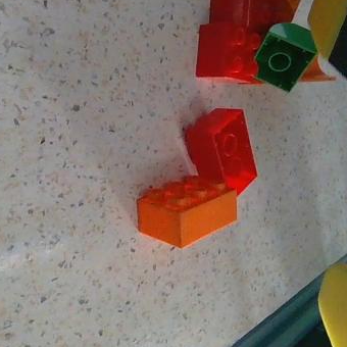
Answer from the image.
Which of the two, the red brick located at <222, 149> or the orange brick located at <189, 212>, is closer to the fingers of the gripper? The orange brick.
